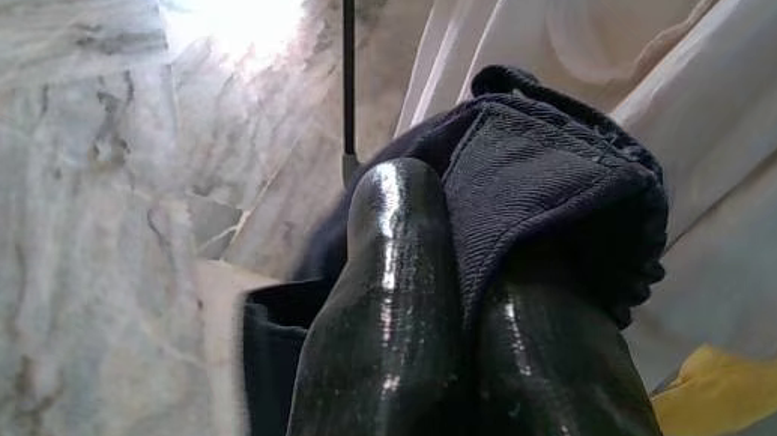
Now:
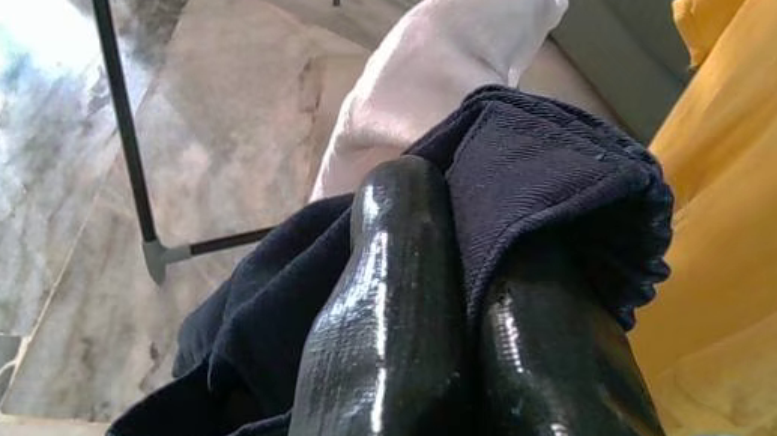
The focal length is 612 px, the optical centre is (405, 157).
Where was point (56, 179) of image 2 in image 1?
[282, 100]
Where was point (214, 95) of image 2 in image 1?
[414, 53]
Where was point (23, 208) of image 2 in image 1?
[255, 118]
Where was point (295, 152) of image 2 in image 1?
hidden
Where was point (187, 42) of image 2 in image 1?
[398, 8]
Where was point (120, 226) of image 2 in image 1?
[325, 144]
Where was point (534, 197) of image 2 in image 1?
on the gripper
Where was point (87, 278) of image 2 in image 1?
[295, 178]
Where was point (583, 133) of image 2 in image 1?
on the gripper
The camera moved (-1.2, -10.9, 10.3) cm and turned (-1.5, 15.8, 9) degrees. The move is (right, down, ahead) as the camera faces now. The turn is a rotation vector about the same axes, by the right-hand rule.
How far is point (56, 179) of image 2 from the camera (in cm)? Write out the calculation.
Match in image 1: (282, 100)
Lens distortion: small
With the camera's turn undone = (282, 100) rotated by (1.5, -15.8, -9) degrees = (81, 113)
Disparity in y = 113 − 179 = -66 px
Pixels from centre = 113 − 157 = -44 px
Depth = (focal length × move down − pixels from centre × move ahead) ÷ disparity = (612 × (-10.9) − (-44) × 10.3) ÷ (-66) = (-6670.8 − (-453.2)) ÷ (-66) = -6217.6 ÷ (-66) = 94.2 cm
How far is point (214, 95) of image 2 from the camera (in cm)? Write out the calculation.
Match in image 1: (414, 53)
Lens distortion: small
With the camera's turn undone = (414, 53) rotated by (1.5, -15.8, -9) degrees = (223, 46)
Disparity in y = 46 − 95 = -49 px
Pixels from centre = 46 − 157 = -111 px
Depth = (focal length × move down − pixels from centre × move ahead) ÷ disparity = (612 × (-10.9) − (-111) × 10.3) ÷ (-49) = (-6670.8 − (-1143.3)) ÷ (-49) = -5527.5 ÷ (-49) = 112.8 cm
